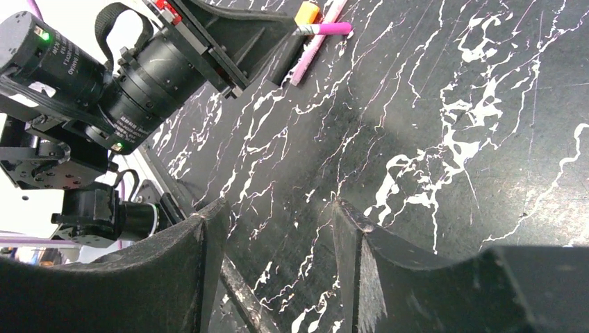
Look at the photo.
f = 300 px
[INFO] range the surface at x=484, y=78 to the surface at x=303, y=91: 0.187 m.
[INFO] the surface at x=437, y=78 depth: 0.261 m.
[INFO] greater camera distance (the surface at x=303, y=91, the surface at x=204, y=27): The surface at x=303, y=91.
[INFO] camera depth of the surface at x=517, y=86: 0.222 m.
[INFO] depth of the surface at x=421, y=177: 0.251 m.
